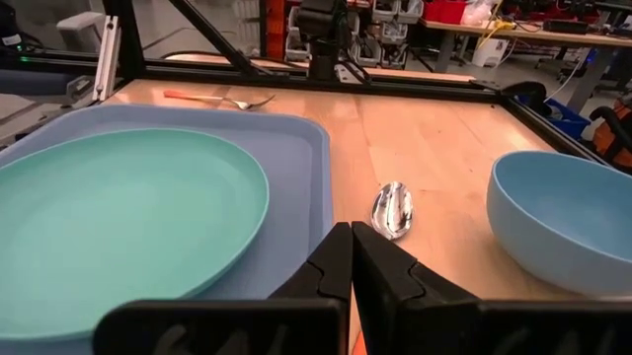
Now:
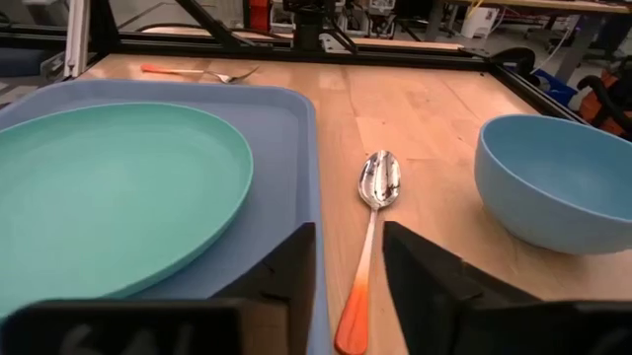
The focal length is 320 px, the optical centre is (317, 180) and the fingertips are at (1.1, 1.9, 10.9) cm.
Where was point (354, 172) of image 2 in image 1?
[366, 203]
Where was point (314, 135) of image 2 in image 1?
[328, 164]
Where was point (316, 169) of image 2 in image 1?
[330, 199]
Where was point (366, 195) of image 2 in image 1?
[379, 227]
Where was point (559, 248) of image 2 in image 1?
[569, 287]
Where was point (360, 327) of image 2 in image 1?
out of view
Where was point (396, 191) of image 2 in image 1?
[408, 223]
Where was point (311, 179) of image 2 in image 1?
[325, 210]
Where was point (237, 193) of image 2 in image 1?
[254, 219]
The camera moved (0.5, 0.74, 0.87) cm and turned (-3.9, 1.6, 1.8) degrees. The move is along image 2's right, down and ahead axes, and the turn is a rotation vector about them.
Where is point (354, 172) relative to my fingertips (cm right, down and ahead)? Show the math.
Same point in image 1: (366, 203)
Lens distortion: small
Without the rotation = (366, 203) rotated by (3.9, -1.6, -1.8) degrees = (357, 180)
Parallax in y = 180 - 172 = 8 px, too small to triangulate
Depth ≈ 34.9 cm
Right of the camera = (x - centre x) · depth / focal length = (354 - 317) · 34.9 / 320 = 4.0 cm
Down from the camera = (y - centre y) · depth / focal length = (172 - 180) · 34.9 / 320 = -0.9 cm
From the fingertips = (right, down, depth) - fingertips = (4.0, -0.9, 34.9) - (1.1, 1.9, 10.9) = (2.9, -2.8, 24.0) cm
Between the fingers? no
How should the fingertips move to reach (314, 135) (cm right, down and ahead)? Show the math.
Same point in image 1: (328, 164)
Lens distortion: small
Without the rotation = (328, 164) rotated by (3.9, -1.6, -1.8) degrees = (318, 142)
Parallax in y = 142 - 135 = 7 px, too small to triangulate
Depth ≈ 35.9 cm
Right of the camera = (x - centre x) · depth / focal length = (314 - 317) · 35.9 / 320 = -0.3 cm
Down from the camera = (y - centre y) · depth / focal length = (135 - 180) · 35.9 / 320 = -5.0 cm
From the fingertips = (right, down, depth) - fingertips = (-0.3, -5.0, 35.9) - (1.1, 1.9, 10.9) = (-1.4, -6.9, 25.0) cm
Between the fingers? no
